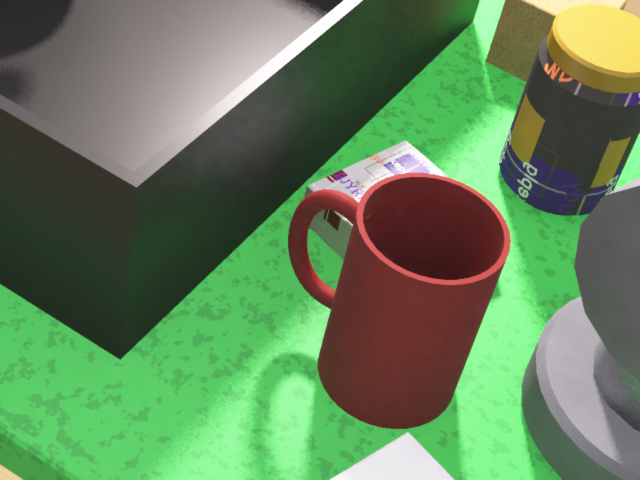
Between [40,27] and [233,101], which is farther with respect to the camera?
[40,27]

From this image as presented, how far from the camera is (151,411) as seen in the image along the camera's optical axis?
2.084 ft

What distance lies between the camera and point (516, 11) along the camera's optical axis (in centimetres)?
85.0

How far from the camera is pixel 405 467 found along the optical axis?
22.58 inches

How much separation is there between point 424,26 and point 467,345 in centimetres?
27.1

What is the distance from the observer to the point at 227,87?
2.676ft

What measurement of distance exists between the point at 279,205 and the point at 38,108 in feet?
0.514

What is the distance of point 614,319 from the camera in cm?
59.1

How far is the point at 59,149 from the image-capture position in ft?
1.919

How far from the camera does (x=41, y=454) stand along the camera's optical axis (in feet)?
1.994

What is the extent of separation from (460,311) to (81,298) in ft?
0.619

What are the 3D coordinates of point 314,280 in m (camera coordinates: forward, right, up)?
(0.671, -0.003, -0.021)

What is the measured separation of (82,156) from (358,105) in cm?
24.8

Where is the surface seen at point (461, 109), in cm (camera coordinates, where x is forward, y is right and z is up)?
(84.5, 9.2, 8.5)

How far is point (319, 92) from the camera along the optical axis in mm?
714

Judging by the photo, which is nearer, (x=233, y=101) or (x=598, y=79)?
(x=233, y=101)

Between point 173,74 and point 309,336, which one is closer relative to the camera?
point 309,336
